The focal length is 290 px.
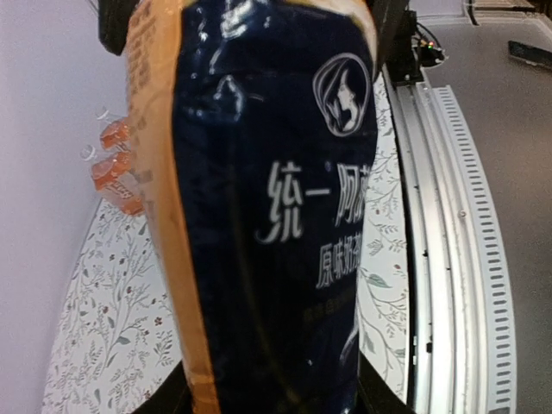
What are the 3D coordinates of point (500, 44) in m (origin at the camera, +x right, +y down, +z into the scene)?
(0.542, -0.379, 0.484)

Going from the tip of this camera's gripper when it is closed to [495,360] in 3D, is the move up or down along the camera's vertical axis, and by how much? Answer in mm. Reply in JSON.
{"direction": "down", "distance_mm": 133}

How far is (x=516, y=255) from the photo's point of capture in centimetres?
29.2

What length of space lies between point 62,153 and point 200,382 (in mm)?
774

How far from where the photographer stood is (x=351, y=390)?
6.6 cm

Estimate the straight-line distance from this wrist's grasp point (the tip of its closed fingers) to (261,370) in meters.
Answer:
0.044

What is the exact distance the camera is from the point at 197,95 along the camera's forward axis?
0.144 ft

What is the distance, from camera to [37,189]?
53.5 cm

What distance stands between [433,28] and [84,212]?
40.32 inches

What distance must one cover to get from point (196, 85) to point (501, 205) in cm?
44.5

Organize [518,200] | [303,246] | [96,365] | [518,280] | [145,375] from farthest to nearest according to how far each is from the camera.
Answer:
[96,365] > [145,375] > [518,200] > [518,280] > [303,246]

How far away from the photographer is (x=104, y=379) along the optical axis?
1.347 feet

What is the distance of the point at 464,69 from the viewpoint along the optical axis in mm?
484

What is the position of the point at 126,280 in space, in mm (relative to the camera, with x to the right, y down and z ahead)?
(-286, 151, 511)

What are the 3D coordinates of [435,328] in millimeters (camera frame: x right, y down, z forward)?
(195, 150, 295)

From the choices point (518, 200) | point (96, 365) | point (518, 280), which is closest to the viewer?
point (518, 280)

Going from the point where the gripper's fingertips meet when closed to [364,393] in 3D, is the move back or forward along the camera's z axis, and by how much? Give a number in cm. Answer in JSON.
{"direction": "back", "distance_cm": 3.3}

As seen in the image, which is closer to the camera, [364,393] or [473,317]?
[364,393]

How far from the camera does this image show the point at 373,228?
0.395 m

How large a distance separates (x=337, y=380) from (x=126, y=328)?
0.513 metres

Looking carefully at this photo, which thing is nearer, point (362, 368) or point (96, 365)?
point (362, 368)

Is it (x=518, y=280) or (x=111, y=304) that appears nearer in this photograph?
(x=518, y=280)

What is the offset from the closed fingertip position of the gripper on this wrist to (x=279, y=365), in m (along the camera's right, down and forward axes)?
(0.001, -0.018, -0.038)

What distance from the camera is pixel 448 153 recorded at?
1.338 feet

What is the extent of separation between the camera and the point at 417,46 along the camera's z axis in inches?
21.36

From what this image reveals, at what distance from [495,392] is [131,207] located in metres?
0.693
